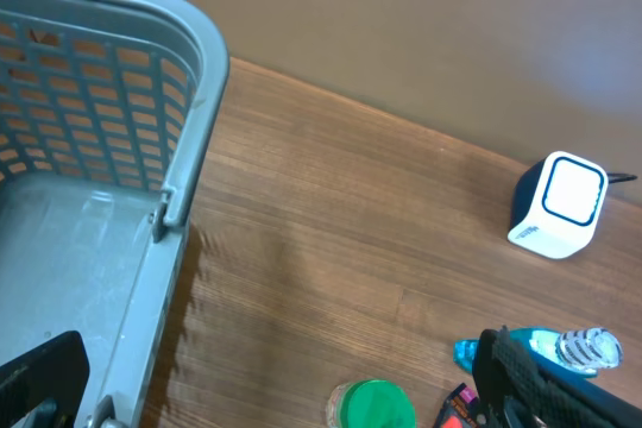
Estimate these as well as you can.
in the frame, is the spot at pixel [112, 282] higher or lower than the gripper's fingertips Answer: The spot at pixel [112, 282] is higher in the frame.
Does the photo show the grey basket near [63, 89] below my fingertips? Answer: No.
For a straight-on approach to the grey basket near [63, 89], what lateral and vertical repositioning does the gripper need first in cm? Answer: Roughly 19.2 centimeters to the left and 2.3 centimeters up.
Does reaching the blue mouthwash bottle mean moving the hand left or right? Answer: Right, I think.
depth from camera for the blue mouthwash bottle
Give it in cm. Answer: Somewhere near 32.0 centimeters.
